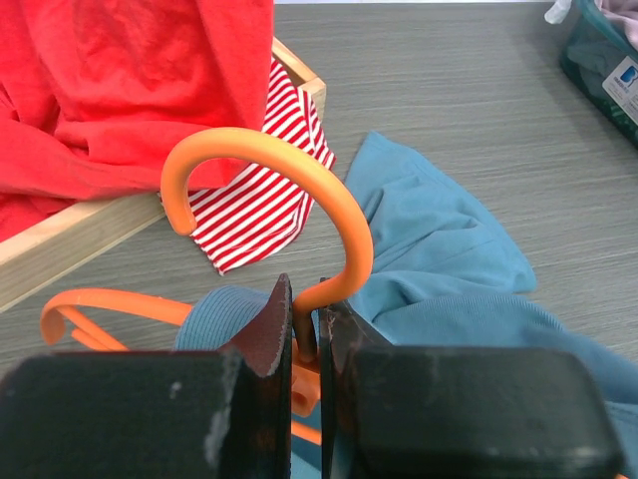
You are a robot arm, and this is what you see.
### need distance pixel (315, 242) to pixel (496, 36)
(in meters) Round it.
Approx. 0.42 m

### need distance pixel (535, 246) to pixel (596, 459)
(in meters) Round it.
Approx. 0.40 m

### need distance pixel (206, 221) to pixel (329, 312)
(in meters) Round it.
Approx. 0.25 m

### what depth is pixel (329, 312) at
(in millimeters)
Approx. 108 mm

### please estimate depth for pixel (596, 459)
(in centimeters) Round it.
Approx. 3 cm

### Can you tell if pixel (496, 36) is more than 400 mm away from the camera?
Yes

